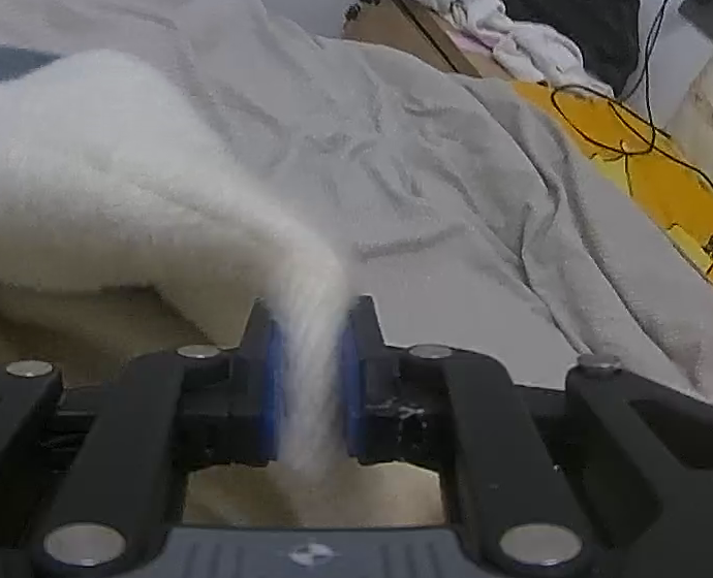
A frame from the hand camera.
| depth of the spot at column 539, row 256 | 31.0 in |
| camera proximity the spot at column 587, row 389 vs the spot at column 281, row 103 | The spot at column 587, row 389 |
| camera depth of the spot at column 576, row 87 | 47.1 in |
| the spot at column 471, row 407 depth | 3.8 in |
| distance between the spot at column 513, row 68 and the spot at column 471, row 407 | 47.3 in |
| viewer distance to the spot at column 513, row 68 | 47.8 in |
| depth at the spot at column 650, row 283 | 29.7 in |
| direct distance the spot at column 539, row 256–the spot at column 650, row 283 | 4.6 in |
